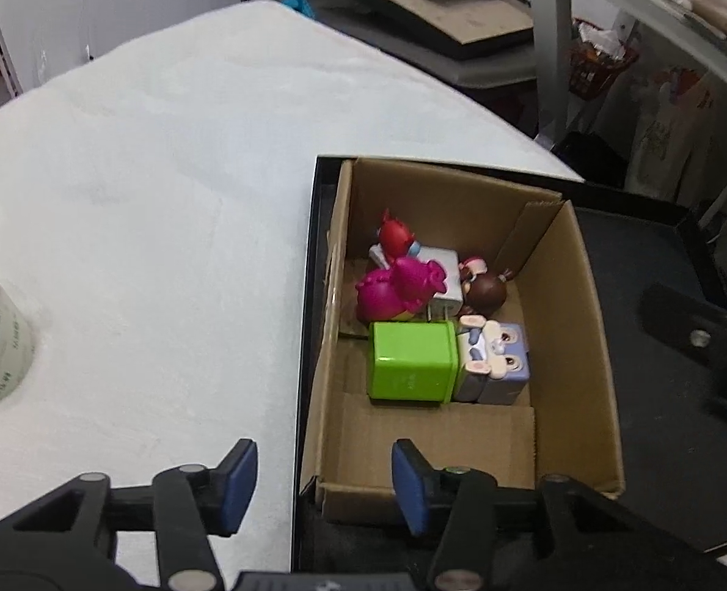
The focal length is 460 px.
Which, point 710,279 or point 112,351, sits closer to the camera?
point 112,351

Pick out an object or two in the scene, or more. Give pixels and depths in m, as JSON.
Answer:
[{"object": "cardboard box", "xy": [577, 324], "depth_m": 0.256}, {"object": "black tray", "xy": [660, 373], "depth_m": 0.330}, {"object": "lilac rabbit block", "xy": [500, 360], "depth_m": 0.268}, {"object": "green cube", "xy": [411, 360], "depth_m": 0.258}, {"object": "magenta toy", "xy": [396, 291], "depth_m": 0.280}]

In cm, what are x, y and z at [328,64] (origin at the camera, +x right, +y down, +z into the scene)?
(-4.0, -30.1, 53.4)

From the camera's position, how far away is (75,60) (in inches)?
45.67

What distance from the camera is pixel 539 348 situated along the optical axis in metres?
0.298

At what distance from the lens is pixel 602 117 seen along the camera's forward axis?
0.826 meters

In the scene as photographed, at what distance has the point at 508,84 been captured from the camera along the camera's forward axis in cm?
64.6

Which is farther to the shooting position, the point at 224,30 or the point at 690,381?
the point at 224,30

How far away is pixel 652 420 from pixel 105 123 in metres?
0.631

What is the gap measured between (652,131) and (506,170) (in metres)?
0.451

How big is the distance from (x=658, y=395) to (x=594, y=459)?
0.168 meters

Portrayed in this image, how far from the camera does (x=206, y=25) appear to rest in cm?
59.8

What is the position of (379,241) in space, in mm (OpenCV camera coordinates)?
(11, -37, 309)

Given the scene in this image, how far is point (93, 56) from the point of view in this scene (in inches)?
46.98

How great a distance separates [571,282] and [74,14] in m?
1.610

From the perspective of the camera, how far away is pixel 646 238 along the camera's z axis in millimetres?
411

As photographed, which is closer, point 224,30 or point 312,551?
point 312,551

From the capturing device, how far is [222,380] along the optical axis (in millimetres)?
284
